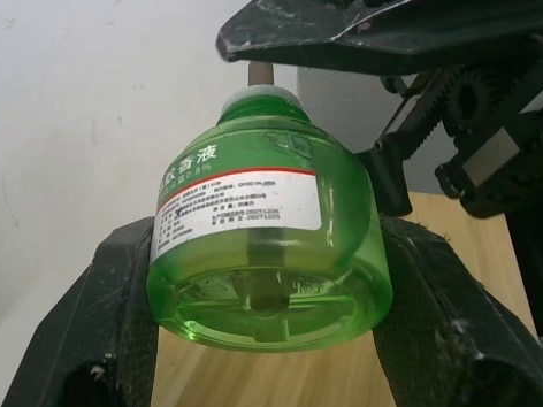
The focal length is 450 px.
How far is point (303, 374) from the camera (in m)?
0.328
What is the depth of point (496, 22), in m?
0.075
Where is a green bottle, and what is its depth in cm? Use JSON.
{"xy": [264, 252], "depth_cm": 6.4}
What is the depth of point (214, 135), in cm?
8.1
